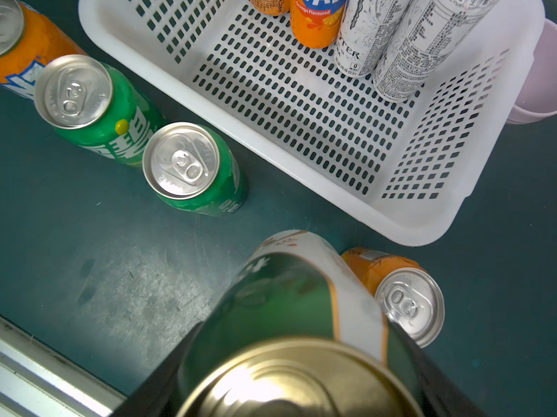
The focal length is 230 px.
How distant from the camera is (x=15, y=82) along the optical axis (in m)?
0.199

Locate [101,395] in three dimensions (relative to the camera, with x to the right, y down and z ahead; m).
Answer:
(-0.189, 0.187, 0.266)

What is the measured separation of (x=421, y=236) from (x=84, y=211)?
1.183 feet

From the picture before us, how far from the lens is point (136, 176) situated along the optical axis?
0.967ft

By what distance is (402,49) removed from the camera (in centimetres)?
22.5

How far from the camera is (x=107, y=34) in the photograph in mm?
195

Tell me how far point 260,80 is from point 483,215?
0.339 m

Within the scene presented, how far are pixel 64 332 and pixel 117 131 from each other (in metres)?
0.231

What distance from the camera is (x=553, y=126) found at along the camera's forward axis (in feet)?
1.012

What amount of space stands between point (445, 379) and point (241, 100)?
1.012 feet

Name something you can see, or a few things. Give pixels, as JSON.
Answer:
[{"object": "green-and-white gold-topped can", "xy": [297, 288]}]

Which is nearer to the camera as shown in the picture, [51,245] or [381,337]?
[381,337]

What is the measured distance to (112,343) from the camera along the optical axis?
0.907ft

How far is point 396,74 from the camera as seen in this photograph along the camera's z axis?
0.252 metres

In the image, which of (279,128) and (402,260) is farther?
(279,128)

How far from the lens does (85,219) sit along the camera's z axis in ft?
0.947

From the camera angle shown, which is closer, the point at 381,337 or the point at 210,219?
the point at 381,337

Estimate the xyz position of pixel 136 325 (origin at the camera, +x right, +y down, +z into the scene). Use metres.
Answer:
(-0.161, 0.123, 0.278)
